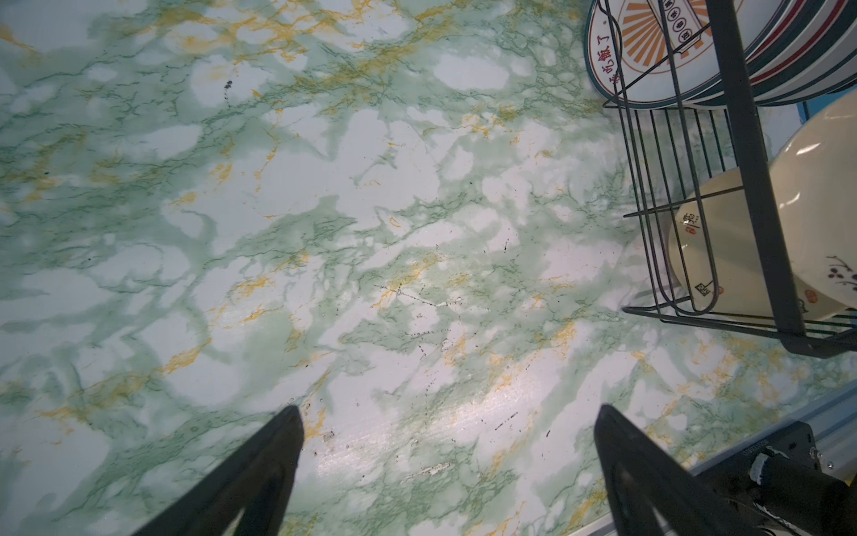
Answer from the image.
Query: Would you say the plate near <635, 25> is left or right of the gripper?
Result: Right.
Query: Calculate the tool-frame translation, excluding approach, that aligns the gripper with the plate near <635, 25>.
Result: Shift 21.0 cm to the right and 14.7 cm up.
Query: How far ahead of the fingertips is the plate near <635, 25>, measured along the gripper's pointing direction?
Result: Around 33.4 cm to go.
